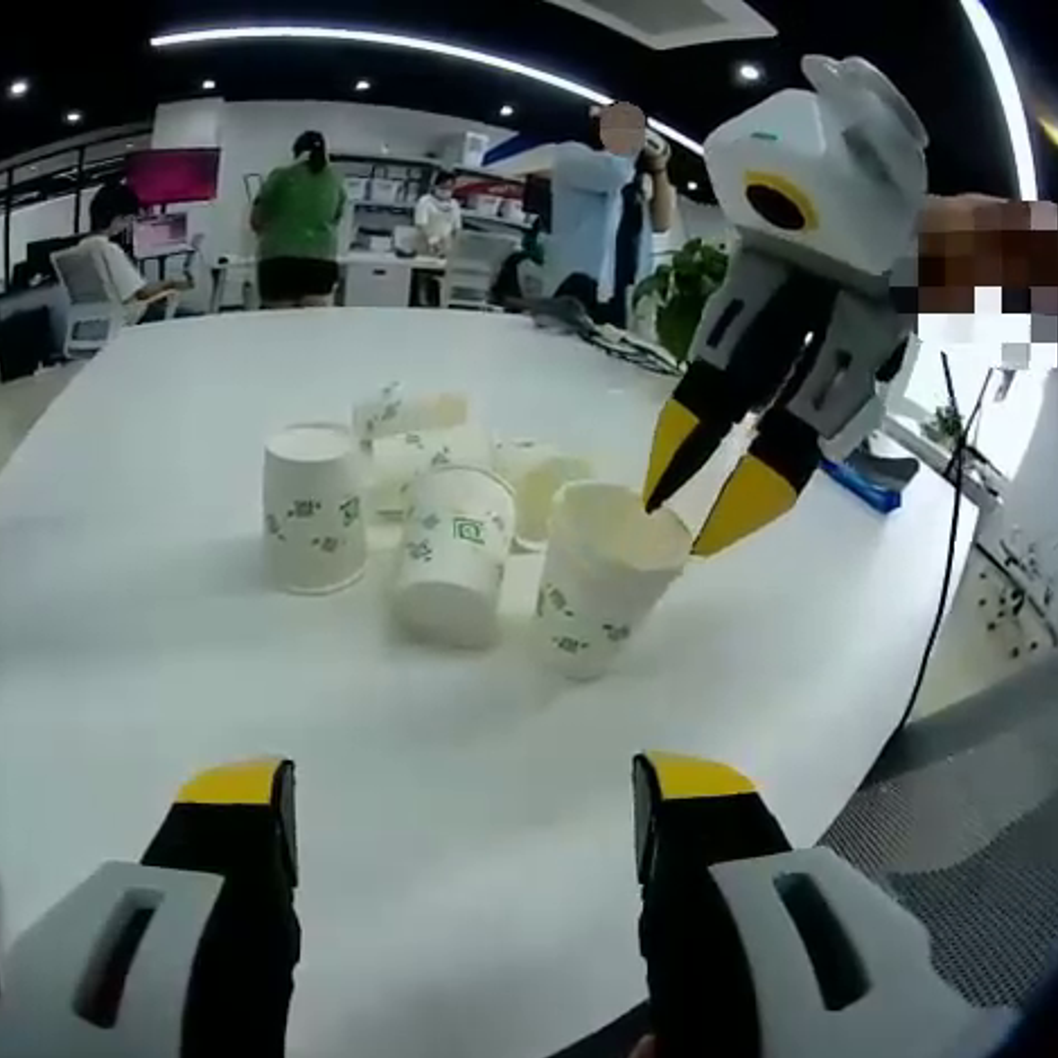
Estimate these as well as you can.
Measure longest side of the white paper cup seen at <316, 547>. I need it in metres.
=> 0.10 metres
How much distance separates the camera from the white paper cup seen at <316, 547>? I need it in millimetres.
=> 263 millimetres
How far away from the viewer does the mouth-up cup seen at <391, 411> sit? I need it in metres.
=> 0.40 metres
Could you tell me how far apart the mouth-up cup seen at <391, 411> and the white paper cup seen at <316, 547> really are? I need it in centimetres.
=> 18 centimetres
